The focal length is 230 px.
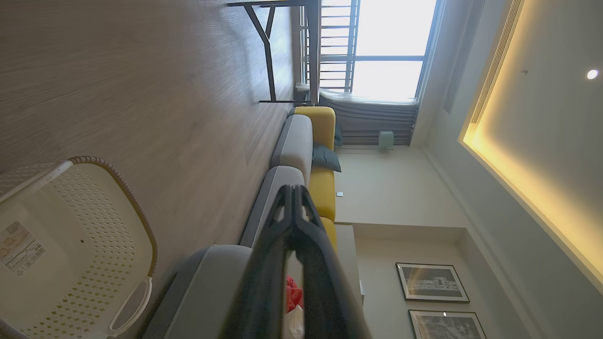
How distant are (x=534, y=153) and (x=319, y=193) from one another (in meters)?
2.061

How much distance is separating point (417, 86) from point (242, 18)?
332.7cm

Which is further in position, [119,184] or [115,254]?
[115,254]

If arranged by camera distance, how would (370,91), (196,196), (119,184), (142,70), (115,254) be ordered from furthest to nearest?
1. (370,91)
2. (196,196)
3. (142,70)
4. (115,254)
5. (119,184)

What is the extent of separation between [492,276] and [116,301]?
9.770ft

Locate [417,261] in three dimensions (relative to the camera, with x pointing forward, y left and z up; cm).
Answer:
(261.9, -137.2, -115.8)

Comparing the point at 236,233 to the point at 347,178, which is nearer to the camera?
the point at 236,233

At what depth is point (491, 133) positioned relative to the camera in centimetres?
262.3

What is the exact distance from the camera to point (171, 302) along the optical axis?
0.642 meters

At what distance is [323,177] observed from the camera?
277.3 centimetres

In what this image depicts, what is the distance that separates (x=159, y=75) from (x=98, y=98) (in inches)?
9.31

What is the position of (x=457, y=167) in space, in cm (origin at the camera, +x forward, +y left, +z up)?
(311.9, -218.7, -8.0)

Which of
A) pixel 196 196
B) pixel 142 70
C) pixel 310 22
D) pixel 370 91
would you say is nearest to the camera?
pixel 142 70

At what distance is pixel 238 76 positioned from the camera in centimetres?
135.7

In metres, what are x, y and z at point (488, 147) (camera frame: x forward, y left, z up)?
(2.658, -2.251, 0.166)

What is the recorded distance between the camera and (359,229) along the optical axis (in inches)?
106.92

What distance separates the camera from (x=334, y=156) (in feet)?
10.185

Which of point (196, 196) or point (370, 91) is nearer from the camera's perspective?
point (196, 196)

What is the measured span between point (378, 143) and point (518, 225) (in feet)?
7.772

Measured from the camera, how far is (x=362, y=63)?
373.4 centimetres

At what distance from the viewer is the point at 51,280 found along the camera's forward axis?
0.403 meters

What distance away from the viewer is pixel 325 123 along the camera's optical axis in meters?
3.113

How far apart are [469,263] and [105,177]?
3.265 meters
